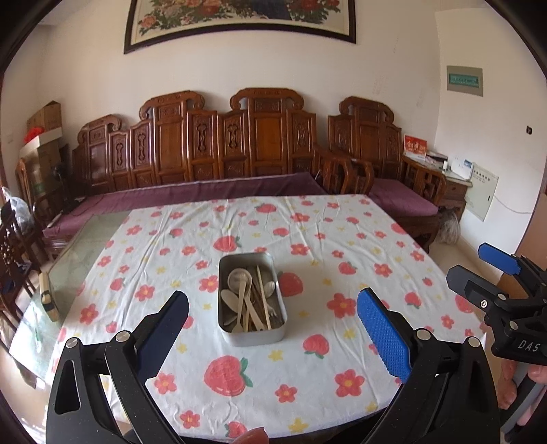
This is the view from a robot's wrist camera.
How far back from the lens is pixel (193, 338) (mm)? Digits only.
352
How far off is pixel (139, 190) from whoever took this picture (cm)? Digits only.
128.3
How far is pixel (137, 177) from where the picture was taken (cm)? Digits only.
131.8
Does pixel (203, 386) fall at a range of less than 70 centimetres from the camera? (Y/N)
Y.
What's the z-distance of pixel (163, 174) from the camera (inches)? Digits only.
53.1
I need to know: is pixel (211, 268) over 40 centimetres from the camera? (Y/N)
Y.
